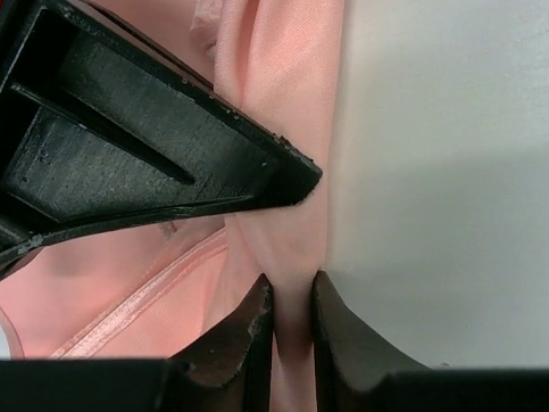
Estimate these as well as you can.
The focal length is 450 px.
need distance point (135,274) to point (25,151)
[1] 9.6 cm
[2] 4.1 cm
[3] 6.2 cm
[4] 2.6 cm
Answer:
1
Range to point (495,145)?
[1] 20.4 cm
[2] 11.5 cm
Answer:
2
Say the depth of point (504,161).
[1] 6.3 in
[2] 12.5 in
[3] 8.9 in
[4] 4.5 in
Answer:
4
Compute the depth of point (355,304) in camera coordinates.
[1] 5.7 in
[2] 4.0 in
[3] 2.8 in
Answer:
1
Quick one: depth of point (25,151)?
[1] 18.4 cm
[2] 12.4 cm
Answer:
2
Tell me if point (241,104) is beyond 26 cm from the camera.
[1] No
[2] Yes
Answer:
1
